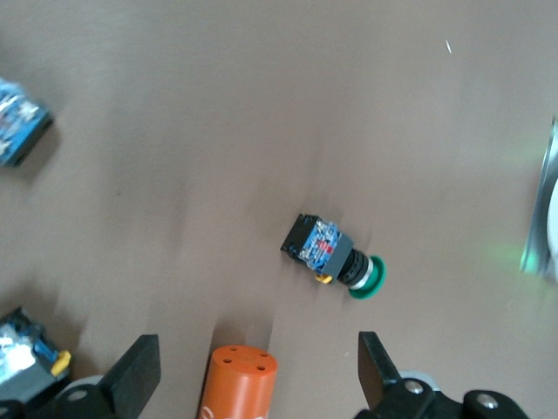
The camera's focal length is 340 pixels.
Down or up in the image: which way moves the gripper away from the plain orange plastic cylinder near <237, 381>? Up
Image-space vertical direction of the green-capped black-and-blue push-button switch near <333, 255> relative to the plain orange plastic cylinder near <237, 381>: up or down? Up
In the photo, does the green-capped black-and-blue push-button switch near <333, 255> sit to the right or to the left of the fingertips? Right
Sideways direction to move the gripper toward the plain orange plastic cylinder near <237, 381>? Left
